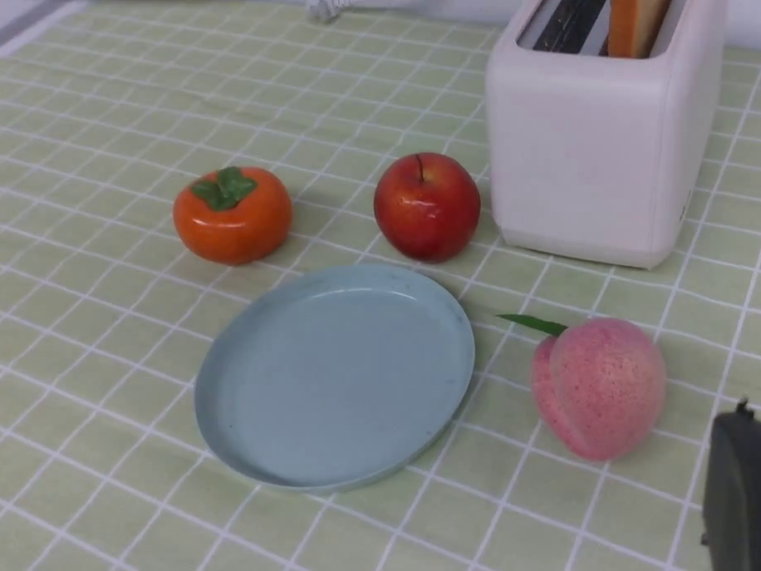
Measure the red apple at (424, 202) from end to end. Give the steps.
Physical size ≈ 8.1 cm
Opposite edges: (389, 167), (466, 245)
Size in the image = √((466 − 389)² + (245 − 167)²) = 110 px
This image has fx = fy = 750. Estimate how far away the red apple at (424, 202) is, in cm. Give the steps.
Distance from the camera = focal length × physical size / size in the image = 750 × 8.1 / 110 = 55.2 cm
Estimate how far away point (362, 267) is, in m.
0.566
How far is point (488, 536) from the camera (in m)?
0.424
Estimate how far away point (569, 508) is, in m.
0.429
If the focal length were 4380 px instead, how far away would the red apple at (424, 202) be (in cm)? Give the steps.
Distance from the camera = focal length × physical size / size in the image = 4380 × 8.1 / 110 = 322.5 cm
